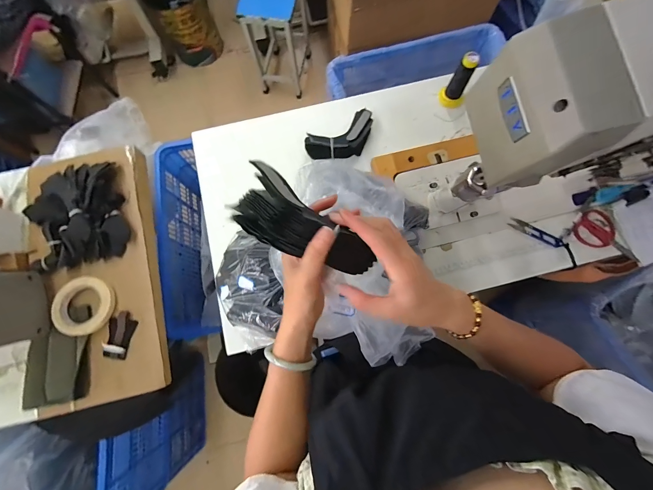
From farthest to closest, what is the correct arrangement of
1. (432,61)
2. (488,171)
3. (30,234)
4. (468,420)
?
(432,61)
(30,234)
(488,171)
(468,420)

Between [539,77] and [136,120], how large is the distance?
1.031m

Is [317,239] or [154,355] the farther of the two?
[154,355]

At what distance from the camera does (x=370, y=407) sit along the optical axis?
275mm

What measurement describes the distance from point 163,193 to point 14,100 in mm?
813

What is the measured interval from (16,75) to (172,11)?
67.3cm

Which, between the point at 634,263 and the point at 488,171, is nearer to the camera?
the point at 488,171

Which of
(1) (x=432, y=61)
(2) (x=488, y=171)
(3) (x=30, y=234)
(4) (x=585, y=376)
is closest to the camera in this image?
(4) (x=585, y=376)

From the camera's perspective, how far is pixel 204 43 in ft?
4.971

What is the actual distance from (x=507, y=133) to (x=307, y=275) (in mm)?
254

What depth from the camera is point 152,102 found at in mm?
1572

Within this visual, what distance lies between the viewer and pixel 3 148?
131.0 cm

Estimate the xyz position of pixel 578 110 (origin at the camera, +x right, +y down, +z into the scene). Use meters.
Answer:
(0.208, -0.111, 0.241)

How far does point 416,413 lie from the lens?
25.4 cm

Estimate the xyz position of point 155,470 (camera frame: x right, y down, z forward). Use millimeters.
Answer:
(-520, 686, 890)

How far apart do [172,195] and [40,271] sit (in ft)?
1.317

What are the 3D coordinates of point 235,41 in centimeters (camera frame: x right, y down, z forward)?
(-51.3, -114.8, 165.5)

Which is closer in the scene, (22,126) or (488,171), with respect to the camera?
(488,171)

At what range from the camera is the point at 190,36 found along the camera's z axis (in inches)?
57.12

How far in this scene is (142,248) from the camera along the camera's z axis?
0.629 meters

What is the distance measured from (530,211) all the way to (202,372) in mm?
1285

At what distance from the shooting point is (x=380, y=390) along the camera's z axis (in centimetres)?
29.4

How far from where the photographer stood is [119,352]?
572mm
